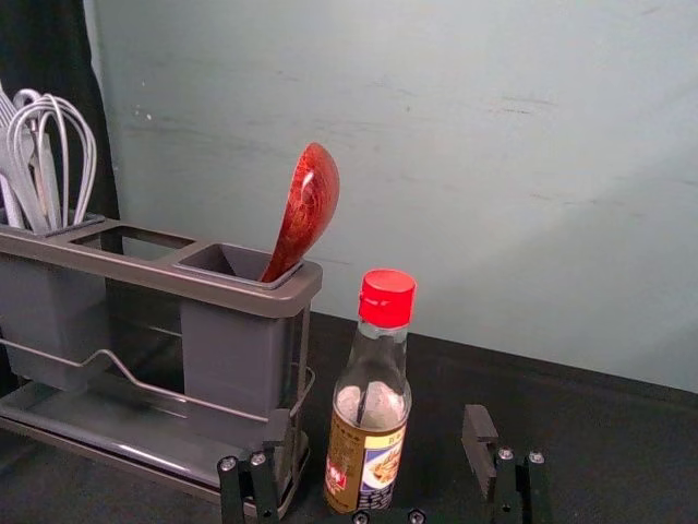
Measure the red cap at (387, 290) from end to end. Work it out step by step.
Actual size ≈ 3.2 cm
Endpoints: (382, 326), (391, 270)
Size in the image = √((391 - 382)² + (326 - 270)²) = 57 px
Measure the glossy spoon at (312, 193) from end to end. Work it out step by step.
Actual size ≈ 6.7 cm
Endpoints: (290, 267), (326, 152)
Size in the image = √((326 - 290)² + (267 - 152)²) = 121 px
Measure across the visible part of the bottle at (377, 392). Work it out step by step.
Actual size ≈ 4.5 cm
Endpoints: (334, 387), (410, 396)
Size in the image = √((410 - 334)² + (396 - 387)²) = 77 px
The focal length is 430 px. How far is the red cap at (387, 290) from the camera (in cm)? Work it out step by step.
Distance = focal length × actual size / size in the image = 430 × 3.2 / 57 = 24.1 cm
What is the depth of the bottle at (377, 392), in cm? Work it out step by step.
Distance = focal length × actual size / size in the image = 430 × 4.5 / 77 = 25.1 cm
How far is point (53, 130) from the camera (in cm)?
79.9
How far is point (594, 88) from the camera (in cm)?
65.0
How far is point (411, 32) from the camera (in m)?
0.68
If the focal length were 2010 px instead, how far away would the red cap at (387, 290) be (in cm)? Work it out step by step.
Distance = focal length × actual size / size in the image = 2010 × 3.2 / 57 = 112.8 cm
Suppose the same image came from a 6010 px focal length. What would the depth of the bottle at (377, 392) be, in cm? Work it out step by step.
Distance = focal length × actual size / size in the image = 6010 × 4.5 / 77 = 351.2 cm
